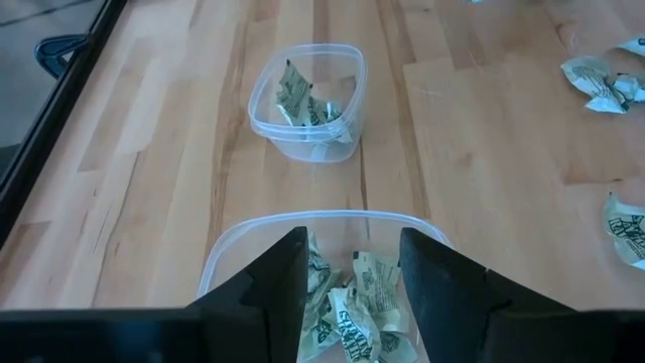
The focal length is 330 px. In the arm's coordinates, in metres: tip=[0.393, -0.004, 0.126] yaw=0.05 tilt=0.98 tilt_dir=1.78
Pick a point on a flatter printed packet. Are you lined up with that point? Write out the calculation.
Flatter printed packet: pixel (623, 217)
Where the gripper would land if lowered vertically: (381, 310)
Offset right in the image ≈ 0.146 m
Offset up in the image ≈ 0.047 m
Image right, in the arm's axes = (cos(yaw), sin(yaw)) = (cos(0.05), sin(0.05)) = (0.999, 0.050)
Image up, in the arm's axes = (-sin(yaw), cos(yaw)) = (-0.050, 0.999)
Move = offset right × image right + offset up × image up = 0.146 × (0.999, 0.050) + 0.047 × (-0.050, 0.999) = (0.144, 0.054) m
Goal = tip + move = (0.393, -0.004) + (0.144, 0.054) = (0.537, 0.050) m
Distance to move = √(0.144² + 0.054²) = 0.154 m
Lined up (within 0.02 m)? 0.154 ≥ 0.02, so no
